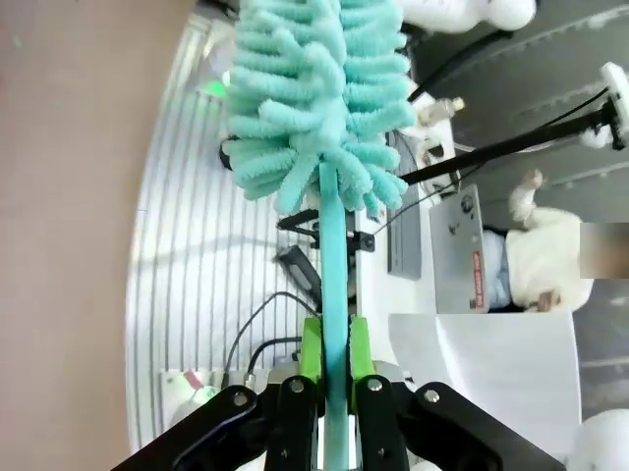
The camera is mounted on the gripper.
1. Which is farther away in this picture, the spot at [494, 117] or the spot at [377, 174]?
the spot at [494, 117]
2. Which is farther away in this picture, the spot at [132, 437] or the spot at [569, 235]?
the spot at [569, 235]
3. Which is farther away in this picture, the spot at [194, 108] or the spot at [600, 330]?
the spot at [600, 330]
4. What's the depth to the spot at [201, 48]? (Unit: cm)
74.3 centimetres
